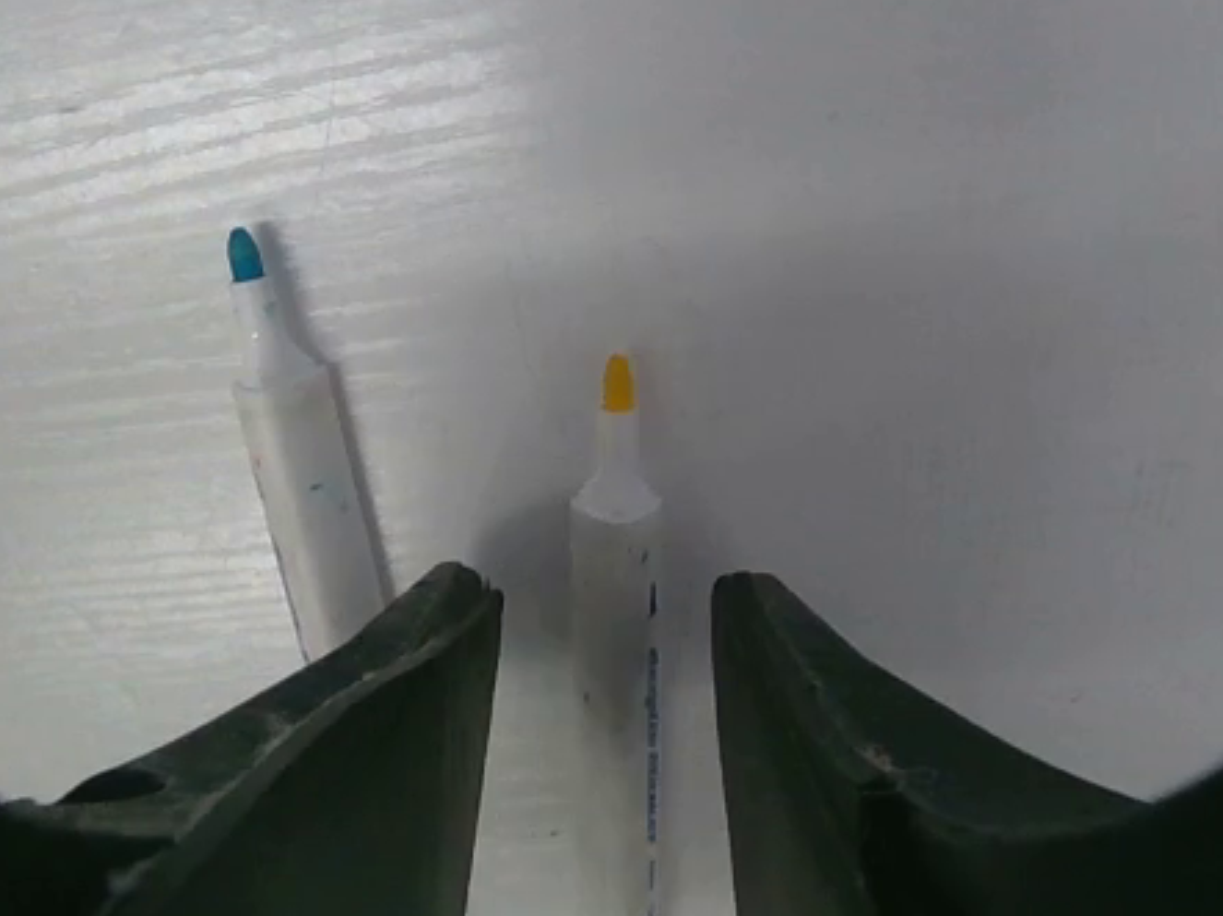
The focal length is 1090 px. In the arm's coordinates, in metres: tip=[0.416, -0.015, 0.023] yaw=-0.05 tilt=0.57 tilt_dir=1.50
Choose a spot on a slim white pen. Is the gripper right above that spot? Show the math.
Slim white pen: pixel (286, 405)
Spot straight below the gripper: (603, 574)
Error right in the picture ≈ -0.042 m
Error up in the picture ≈ 0.025 m
Picture right, in the arm's axes = (cos(yaw), sin(yaw)) = (cos(-0.05), sin(-0.05)) = (0.999, -0.050)
Picture up, in the arm's axes = (-sin(yaw), cos(yaw)) = (0.050, 0.999)
Move = error right × picture right + error up × picture up = -0.042 × (0.999, -0.050) + 0.025 × (0.050, 0.999) = (-0.041, 0.027) m
Target = tip + move = (0.416, -0.015) + (-0.041, 0.027) = (0.375, 0.012) m
Length of the move = √((-0.041)² + 0.027²) = 0.049 m
Lined up (within 0.02 m)? 0.049 ≥ 0.02, so no
